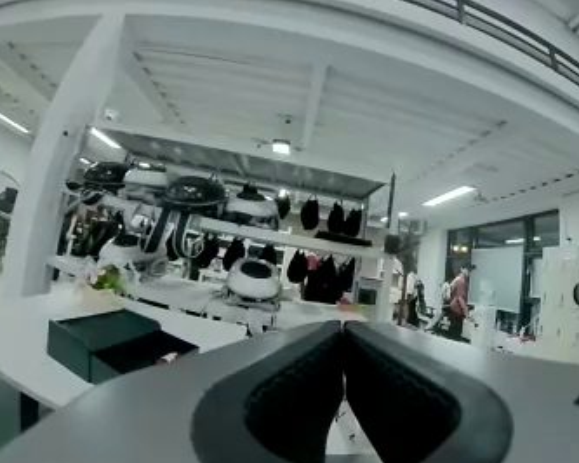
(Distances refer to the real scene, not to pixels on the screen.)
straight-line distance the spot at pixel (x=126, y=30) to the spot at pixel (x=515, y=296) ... 19.8 feet
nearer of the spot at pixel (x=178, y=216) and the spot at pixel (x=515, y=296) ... The spot at pixel (x=178, y=216)
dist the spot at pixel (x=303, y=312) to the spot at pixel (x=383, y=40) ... 5.8 feet
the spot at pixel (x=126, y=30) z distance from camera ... 4.7 feet
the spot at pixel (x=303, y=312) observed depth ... 4.9 feet
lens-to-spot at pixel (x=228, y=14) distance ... 4.4 feet
